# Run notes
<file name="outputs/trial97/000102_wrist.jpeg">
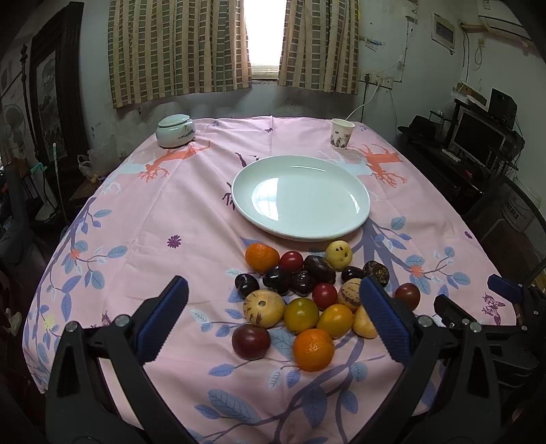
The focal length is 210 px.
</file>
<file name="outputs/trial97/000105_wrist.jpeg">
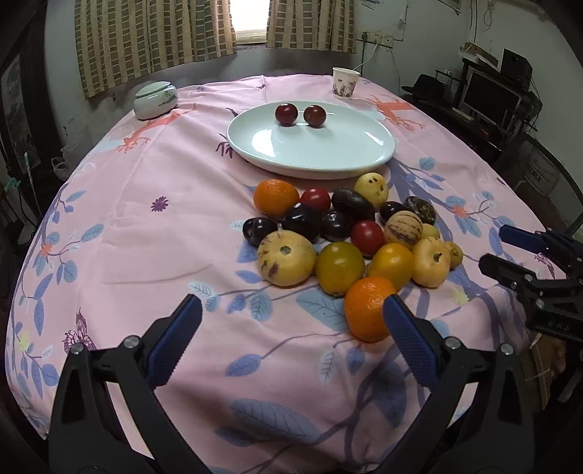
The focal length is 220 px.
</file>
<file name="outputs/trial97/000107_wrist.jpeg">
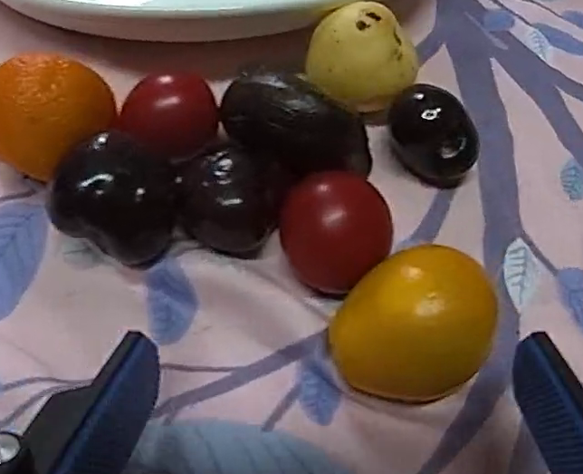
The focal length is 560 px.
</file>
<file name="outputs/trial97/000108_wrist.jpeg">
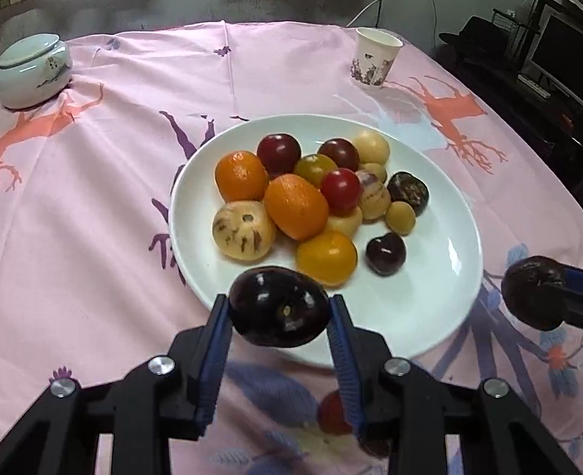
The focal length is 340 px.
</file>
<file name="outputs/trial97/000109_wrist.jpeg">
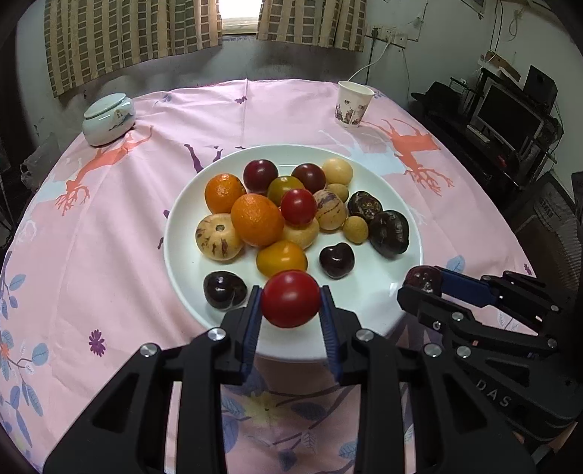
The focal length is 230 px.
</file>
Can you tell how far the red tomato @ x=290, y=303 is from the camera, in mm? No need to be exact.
Seen from the camera, the red tomato @ x=290, y=303 lies at a depth of 105 mm.
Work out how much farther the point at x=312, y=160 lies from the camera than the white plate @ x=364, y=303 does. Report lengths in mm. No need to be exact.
The camera's distance to the point at x=312, y=160 is greater than its distance to the white plate @ x=364, y=303 by 93 mm.
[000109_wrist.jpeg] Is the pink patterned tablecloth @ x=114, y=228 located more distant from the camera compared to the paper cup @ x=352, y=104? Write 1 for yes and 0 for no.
0
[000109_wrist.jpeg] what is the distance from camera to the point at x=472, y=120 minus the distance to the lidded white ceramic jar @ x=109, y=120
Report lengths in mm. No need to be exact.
The front-to-back separation from the lidded white ceramic jar @ x=109, y=120 back to the point at x=472, y=120 is 692 mm.
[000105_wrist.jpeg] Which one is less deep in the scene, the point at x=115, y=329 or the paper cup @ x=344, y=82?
In the comparison between the point at x=115, y=329 and the paper cup @ x=344, y=82, the closer to the camera is the point at x=115, y=329.
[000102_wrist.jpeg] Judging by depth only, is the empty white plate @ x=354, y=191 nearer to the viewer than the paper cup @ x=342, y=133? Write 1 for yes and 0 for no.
1
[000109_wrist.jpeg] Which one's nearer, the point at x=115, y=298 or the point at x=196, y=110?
For the point at x=115, y=298 versus the point at x=196, y=110, closer to the camera is the point at x=115, y=298.
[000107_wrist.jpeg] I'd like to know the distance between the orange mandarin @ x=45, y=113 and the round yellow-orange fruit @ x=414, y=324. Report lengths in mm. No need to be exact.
The orange mandarin @ x=45, y=113 and the round yellow-orange fruit @ x=414, y=324 sit about 111 mm from each other.
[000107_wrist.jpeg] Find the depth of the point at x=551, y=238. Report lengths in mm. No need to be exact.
The point at x=551, y=238 lies at roughly 177 mm from the camera.
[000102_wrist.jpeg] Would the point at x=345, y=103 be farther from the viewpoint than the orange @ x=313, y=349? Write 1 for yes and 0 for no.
1
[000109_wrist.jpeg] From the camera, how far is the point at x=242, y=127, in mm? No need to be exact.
The z-distance from the camera to the point at x=242, y=127 is 376 mm.
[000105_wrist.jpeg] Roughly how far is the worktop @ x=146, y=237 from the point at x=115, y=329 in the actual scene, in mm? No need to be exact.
Taking depth into account, the worktop @ x=146, y=237 and the point at x=115, y=329 are 107 mm apart.
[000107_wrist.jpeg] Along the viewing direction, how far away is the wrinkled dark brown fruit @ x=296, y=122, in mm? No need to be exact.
The camera depth at the wrinkled dark brown fruit @ x=296, y=122 is 151 mm.
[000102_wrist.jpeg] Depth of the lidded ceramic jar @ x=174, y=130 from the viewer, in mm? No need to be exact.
The range from the camera to the lidded ceramic jar @ x=174, y=130 is 559 mm.
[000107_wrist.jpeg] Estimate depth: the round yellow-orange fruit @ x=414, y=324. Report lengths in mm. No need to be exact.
As far as I can tell, the round yellow-orange fruit @ x=414, y=324 is 121 mm from the camera.
